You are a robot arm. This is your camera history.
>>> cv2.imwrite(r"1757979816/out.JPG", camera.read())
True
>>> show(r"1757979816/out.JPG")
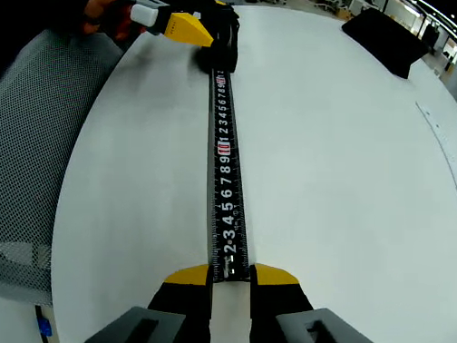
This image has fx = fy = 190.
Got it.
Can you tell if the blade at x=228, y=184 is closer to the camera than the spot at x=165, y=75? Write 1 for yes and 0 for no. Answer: 1
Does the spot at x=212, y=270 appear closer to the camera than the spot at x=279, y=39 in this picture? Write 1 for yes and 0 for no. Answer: 1
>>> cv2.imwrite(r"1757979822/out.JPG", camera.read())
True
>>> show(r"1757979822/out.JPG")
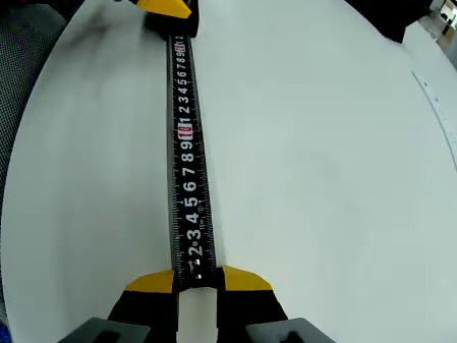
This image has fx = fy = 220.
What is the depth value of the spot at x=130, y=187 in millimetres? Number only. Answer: 142
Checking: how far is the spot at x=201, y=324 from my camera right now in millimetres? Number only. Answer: 115
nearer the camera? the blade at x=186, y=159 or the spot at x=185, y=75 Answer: blade at x=186, y=159
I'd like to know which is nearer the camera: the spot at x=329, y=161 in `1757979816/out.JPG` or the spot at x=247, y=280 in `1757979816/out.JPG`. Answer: spot at x=247, y=280 in `1757979816/out.JPG`
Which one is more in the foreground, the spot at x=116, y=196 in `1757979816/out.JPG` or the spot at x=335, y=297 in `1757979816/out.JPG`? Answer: spot at x=335, y=297 in `1757979816/out.JPG`
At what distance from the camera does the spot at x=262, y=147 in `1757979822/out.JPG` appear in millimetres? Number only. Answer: 161
